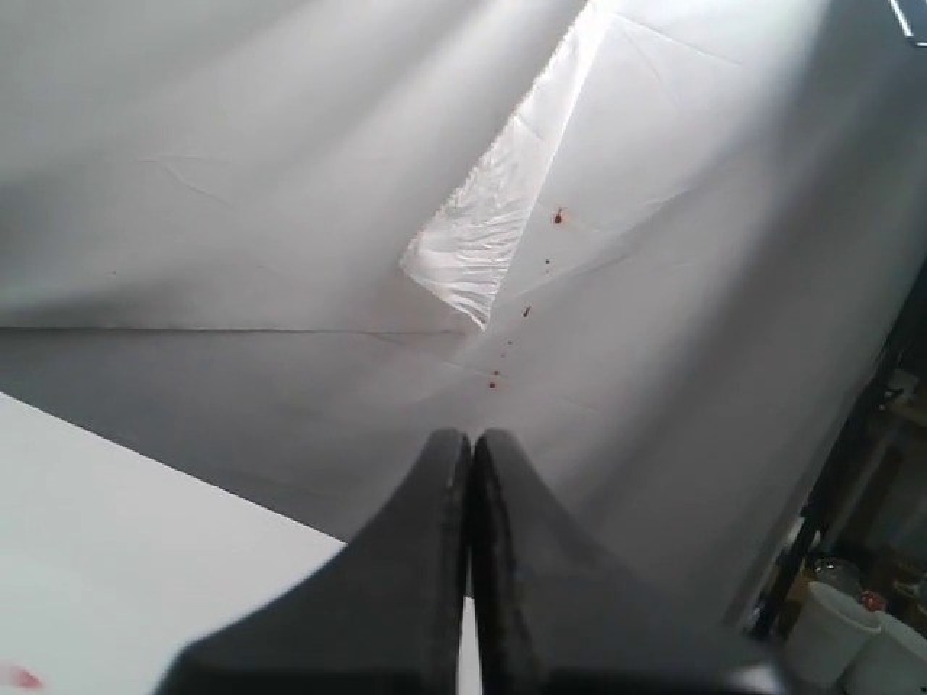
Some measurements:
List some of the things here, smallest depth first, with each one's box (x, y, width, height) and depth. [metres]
1. white plastic sheet: [401, 0, 215, 329]; 0.920 m
2. white plastic sheet: [0, 0, 927, 620]; 1.002 m
3. white bucket: [784, 582, 97, 106]; 2.648 m

